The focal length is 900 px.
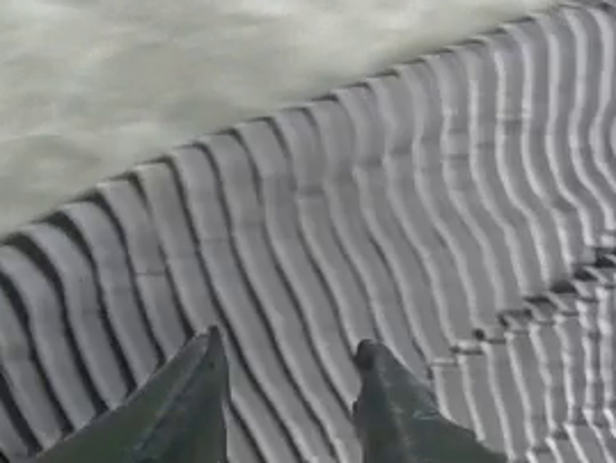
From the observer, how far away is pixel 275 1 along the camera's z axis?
0.230 m

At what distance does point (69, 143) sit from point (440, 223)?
0.117 metres

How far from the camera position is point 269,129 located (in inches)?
9.35

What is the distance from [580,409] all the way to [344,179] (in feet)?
0.485

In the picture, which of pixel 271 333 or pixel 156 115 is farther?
pixel 271 333

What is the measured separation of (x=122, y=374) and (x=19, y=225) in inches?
1.91

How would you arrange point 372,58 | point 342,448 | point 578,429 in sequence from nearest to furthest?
point 372,58, point 342,448, point 578,429

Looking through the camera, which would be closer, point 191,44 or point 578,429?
point 191,44

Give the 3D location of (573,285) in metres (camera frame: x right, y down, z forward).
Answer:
(0.094, 0.019, 0.316)

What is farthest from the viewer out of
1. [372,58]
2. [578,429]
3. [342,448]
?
[578,429]

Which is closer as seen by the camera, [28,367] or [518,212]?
[28,367]

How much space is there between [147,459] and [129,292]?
0.140 meters

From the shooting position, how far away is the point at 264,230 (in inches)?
9.62

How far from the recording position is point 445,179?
0.894ft

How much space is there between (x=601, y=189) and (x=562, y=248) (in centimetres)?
2.5

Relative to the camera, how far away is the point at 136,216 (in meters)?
0.224

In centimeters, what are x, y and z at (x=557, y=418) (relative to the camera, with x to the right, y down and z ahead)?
(9.3, 6.9, 32.9)

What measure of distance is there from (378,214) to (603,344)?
0.405 ft

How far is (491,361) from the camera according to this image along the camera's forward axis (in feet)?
0.994

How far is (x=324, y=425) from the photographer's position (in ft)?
0.893

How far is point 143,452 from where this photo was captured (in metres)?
0.094

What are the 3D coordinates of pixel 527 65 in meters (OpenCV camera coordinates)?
(0.068, -0.051, 0.278)

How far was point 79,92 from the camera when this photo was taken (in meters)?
0.209
